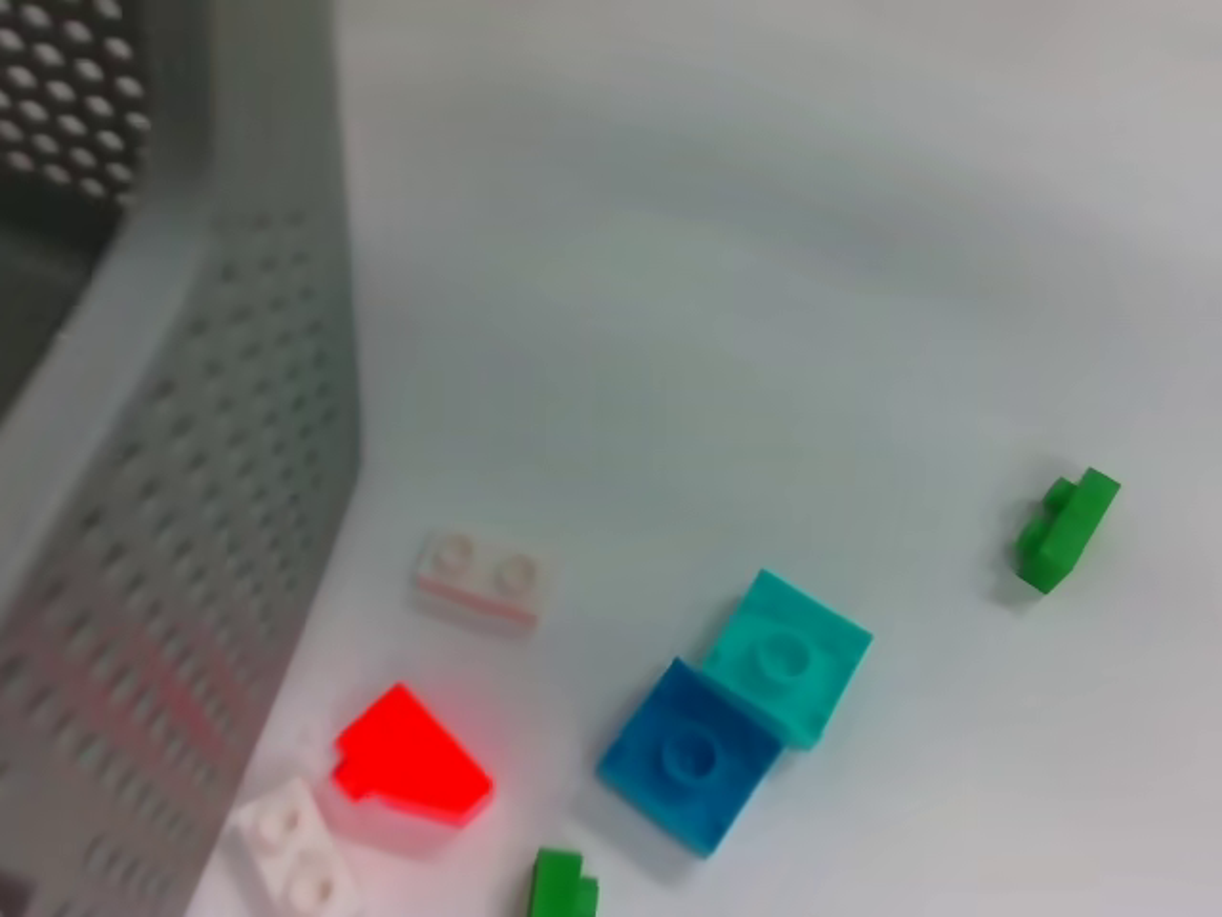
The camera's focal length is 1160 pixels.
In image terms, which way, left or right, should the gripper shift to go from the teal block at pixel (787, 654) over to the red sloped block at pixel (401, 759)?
left
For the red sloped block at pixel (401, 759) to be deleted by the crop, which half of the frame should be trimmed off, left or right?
left
